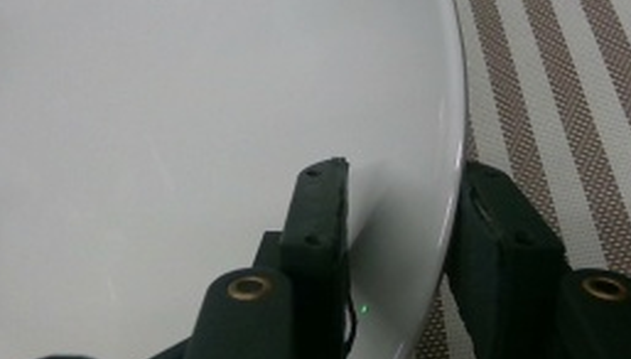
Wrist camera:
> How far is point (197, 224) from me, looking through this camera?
about 129 mm
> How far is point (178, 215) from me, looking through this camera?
about 134 mm
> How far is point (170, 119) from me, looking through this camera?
about 144 mm
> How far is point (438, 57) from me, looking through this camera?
about 89 mm
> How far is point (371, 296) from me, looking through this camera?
about 88 mm
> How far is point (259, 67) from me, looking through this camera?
about 127 mm
